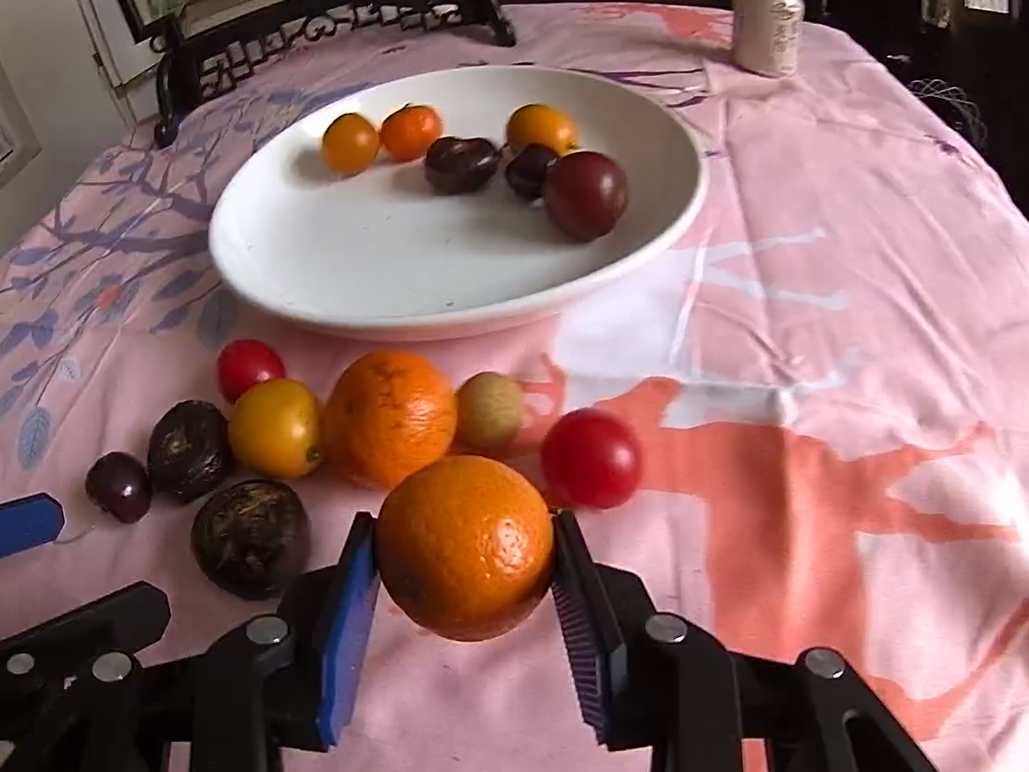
The red cherry tomato at [591, 456] width? Answer: 1.2 in
